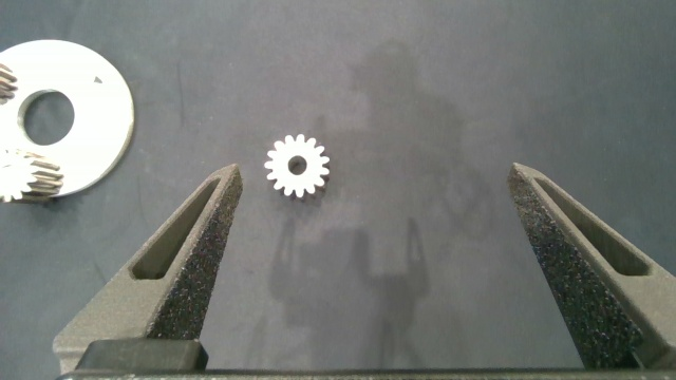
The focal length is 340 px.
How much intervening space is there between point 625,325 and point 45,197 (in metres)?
0.370

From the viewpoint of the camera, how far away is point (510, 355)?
288mm

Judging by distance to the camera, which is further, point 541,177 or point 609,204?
point 609,204

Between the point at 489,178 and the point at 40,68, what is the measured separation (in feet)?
1.325

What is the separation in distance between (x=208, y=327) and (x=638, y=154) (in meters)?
0.410

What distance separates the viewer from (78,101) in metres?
0.294

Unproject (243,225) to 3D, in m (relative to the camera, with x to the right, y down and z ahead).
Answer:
(-0.085, 0.030, 0.294)

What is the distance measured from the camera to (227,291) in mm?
288

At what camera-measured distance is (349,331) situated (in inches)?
11.29

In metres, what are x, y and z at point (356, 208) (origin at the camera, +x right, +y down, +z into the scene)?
(0.012, 0.015, 0.298)

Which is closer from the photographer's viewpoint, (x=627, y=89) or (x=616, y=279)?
(x=616, y=279)

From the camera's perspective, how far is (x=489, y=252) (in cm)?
29.7

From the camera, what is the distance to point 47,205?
291mm

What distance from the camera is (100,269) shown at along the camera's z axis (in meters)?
0.286

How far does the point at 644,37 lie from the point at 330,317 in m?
0.392

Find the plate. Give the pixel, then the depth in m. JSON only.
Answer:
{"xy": [94, 116], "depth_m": 0.293}

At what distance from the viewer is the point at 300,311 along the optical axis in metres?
0.287

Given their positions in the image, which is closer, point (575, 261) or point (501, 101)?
point (575, 261)
